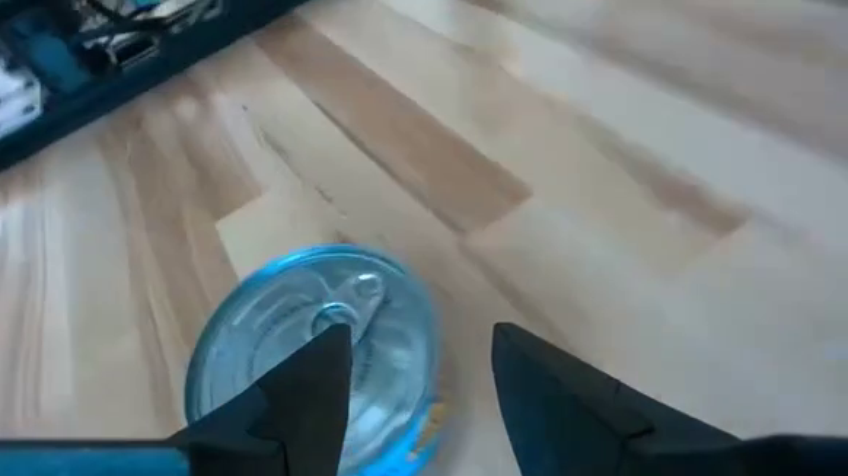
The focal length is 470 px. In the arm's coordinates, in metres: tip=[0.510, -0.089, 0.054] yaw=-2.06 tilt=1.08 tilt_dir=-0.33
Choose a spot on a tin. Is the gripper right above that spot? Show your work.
Tin: at (334, 283)
Going straight down, the gripper lands at: (469, 437)
Error right in the picture ≈ -0.040 m
Error up in the picture ≈ 0.054 m
Picture right, in the arm's axes = (cos(yaw), sin(yaw)) = (cos(-2.06), sin(-2.06)) = (-0.470, -0.883)
Picture up, in the arm's axes = (-sin(yaw), cos(yaw)) = (0.883, -0.470)
Move = error right · picture right + error up · picture up = -0.040 · (-0.470, -0.883) + 0.054 · (0.883, -0.470) = (0.066, 0.010) m
Target = tip + move = (0.510, -0.089) + (0.066, 0.010) = (0.576, -0.079) m
Distance to move = √(0.066² + 0.010²) = 0.067 m
Lined up (within 0.02 m)? 0.067 ≥ 0.02, so no
